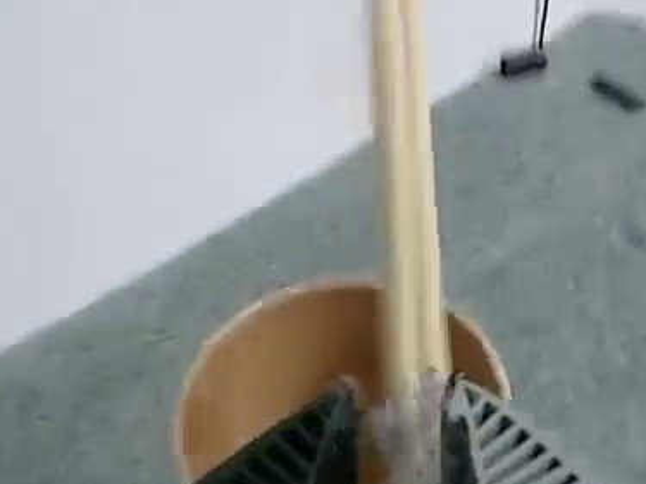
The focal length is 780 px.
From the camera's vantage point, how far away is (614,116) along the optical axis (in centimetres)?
55.7

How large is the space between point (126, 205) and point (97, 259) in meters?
0.037

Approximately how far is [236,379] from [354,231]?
306mm

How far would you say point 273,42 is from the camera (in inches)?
19.30

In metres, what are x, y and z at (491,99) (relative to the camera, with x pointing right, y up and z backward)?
(0.131, 0.111, -0.601)

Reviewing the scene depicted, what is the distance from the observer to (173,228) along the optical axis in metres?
0.504

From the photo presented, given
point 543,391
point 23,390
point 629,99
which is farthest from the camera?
point 629,99

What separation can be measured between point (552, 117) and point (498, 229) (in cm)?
13.5

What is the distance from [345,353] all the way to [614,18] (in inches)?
22.41

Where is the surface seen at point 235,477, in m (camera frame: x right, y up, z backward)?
(-0.012, -0.032, -0.106)

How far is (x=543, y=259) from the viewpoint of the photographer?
0.455 m

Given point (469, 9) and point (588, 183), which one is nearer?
point (588, 183)

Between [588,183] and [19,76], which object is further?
[588,183]

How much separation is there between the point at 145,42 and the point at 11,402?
20.8 centimetres

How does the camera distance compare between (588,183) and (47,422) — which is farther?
(588,183)

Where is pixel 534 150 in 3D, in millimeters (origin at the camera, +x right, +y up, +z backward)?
(149, 65, -540)

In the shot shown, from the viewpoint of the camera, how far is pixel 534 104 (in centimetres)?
58.7

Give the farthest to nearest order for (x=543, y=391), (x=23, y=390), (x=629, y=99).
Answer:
(x=629, y=99) → (x=23, y=390) → (x=543, y=391)

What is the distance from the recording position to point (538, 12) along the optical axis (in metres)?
0.628

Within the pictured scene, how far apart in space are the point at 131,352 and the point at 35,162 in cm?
11.4

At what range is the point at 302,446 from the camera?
115 mm

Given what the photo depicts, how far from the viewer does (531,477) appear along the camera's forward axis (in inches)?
3.86

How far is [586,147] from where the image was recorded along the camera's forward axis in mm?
535
